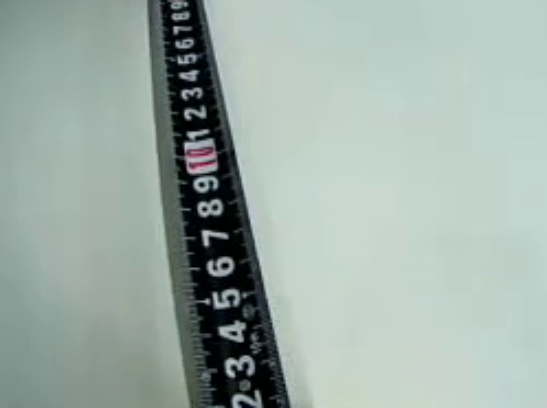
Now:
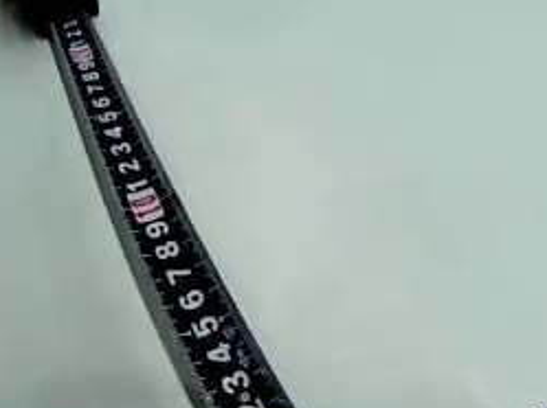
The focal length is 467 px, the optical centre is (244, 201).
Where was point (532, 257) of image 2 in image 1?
out of view
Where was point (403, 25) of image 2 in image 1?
[517, 69]
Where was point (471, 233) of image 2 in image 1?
[532, 311]
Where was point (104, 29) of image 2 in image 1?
out of view
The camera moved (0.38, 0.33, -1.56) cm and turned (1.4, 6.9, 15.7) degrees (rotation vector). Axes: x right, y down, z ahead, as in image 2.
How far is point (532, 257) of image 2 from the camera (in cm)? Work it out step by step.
Match in image 1: out of view, so can't triangulate
Depth by eye ≈ 15.7 cm
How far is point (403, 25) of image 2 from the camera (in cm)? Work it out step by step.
Match in image 1: (517, 69)
Lens distortion: too large to triangulate
Depth by eye ≈ 22.4 cm
